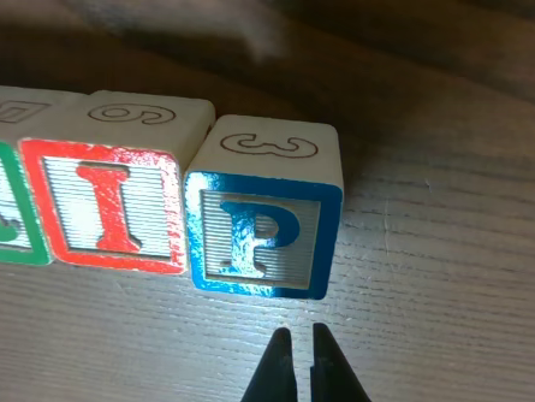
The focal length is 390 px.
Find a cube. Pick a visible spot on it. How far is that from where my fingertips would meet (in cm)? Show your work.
Where the fingertips would meet: pixel (289, 358), depth ≈ 9.5 cm
Cube: pixel (263, 179), depth ≈ 7.1 cm
Forward = object depth - fingertip depth = 7.1 - 9.5 = -2.4 cm
Right of the fingertips ≈ -0.5 cm
Down from the fingertips ≈ -4.1 cm
Total distance = sqrt(forward^2 + right^2 + down^2) = sqrt((-2.4)^2 + (-0.5)^2 + (-4.1)^2) = 4.8 cm
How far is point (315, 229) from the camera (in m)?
0.07
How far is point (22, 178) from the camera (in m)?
0.07
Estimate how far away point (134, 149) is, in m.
0.07
